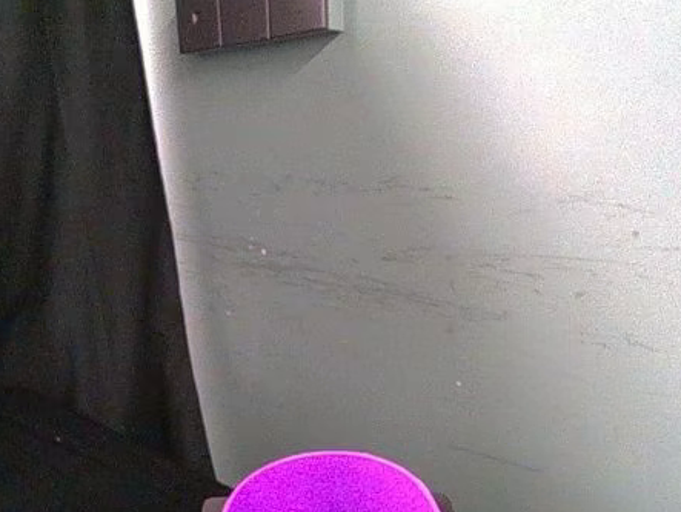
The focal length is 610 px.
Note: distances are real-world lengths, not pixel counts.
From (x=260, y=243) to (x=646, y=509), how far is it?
59.4 centimetres

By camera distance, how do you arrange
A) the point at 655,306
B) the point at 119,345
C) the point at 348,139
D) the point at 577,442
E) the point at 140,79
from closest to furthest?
the point at 655,306
the point at 577,442
the point at 348,139
the point at 140,79
the point at 119,345

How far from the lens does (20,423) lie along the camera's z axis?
741 mm

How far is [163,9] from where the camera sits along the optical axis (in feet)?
3.008

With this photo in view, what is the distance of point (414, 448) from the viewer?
2.722 feet

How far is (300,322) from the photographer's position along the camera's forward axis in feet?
2.950

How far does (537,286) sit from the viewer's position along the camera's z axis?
69.4cm

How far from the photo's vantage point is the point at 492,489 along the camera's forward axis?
0.774 metres

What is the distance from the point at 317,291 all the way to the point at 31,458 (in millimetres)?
428

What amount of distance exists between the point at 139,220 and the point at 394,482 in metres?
0.843

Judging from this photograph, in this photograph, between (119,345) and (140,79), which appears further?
(119,345)

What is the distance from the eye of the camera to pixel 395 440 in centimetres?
84.4

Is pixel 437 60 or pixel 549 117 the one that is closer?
pixel 549 117

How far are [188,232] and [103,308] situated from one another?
185 millimetres

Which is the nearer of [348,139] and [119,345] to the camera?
[348,139]

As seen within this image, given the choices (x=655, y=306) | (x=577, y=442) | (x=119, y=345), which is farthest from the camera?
(x=119, y=345)

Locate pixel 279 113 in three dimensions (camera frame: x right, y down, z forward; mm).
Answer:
(-87, -197, 849)

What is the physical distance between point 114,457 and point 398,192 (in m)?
0.464

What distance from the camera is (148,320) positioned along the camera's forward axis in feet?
3.083

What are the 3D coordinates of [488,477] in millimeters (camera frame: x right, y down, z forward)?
(188, 284, 774)

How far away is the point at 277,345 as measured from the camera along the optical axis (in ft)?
3.072

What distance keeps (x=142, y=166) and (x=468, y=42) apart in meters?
0.500

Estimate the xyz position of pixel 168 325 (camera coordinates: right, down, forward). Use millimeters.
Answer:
(-270, 108, 925)
